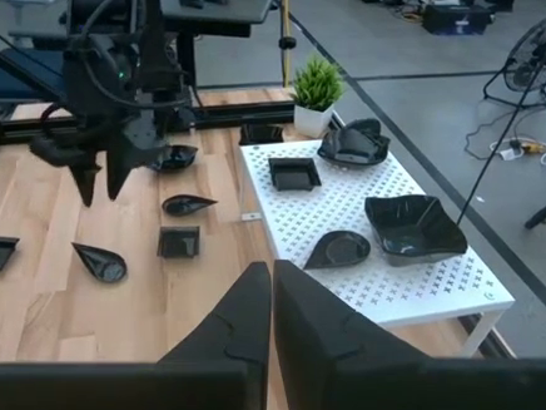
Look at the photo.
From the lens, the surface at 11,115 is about 876 millimeters away.
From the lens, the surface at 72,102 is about 398 millimeters away.
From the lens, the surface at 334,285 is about 419 millimeters away.
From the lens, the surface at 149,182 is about 741 millimeters away.
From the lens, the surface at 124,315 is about 522 millimeters away.
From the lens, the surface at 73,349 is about 479 millimeters away.
